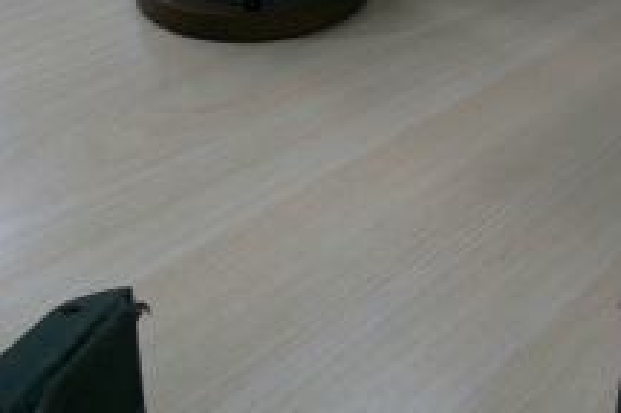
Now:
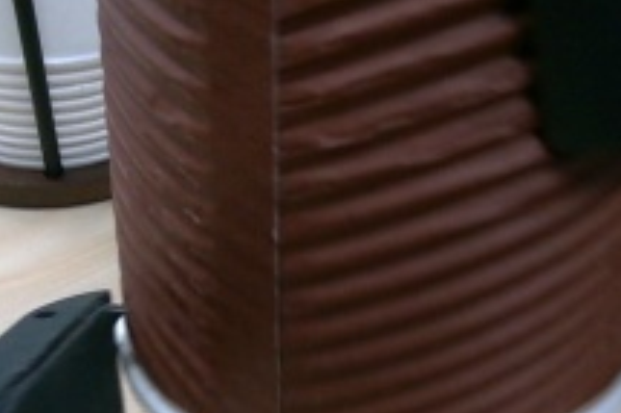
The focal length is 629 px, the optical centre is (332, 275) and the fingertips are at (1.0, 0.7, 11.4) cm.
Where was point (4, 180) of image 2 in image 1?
[203, 10]
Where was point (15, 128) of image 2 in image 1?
out of view
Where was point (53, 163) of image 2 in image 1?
out of view
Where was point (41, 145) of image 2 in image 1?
out of view
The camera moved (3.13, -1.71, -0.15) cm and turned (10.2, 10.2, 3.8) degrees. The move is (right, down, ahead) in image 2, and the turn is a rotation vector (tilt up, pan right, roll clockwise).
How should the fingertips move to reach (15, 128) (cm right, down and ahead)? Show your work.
In image 1: out of view, so can't triangulate
Depth by eye ≈ 24.7 cm
Right of the camera = (x - centre x) * depth / focal length = (15 - 332) * 24.7 / 629 = -12.4 cm
Down from the camera = (y - centre y) * depth / focal length = (128 - 275) * 24.7 / 629 = -5.8 cm
From the fingertips = (right, down, depth) - fingertips = (-12.4, -5.8, 24.7) - (1.0, 0.7, 11.4) = (-13.4, -6.5, 13.3) cm
Between the fingers? no
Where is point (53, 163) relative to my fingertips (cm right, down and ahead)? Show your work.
In image 1: out of view, so can't triangulate
Depth by eye ≈ 25.0 cm
Right of the camera = (x - centre x) * depth / focal length = (53 - 332) * 25.0 / 629 = -11.1 cm
Down from the camera = (y - centre y) * depth / focal length = (163 - 275) * 25.0 / 629 = -4.5 cm
From the fingertips = (right, down, depth) - fingertips = (-11.1, -4.5, 25.0) - (1.0, 0.7, 11.4) = (-12.1, -5.2, 13.6) cm
Between the fingers? no
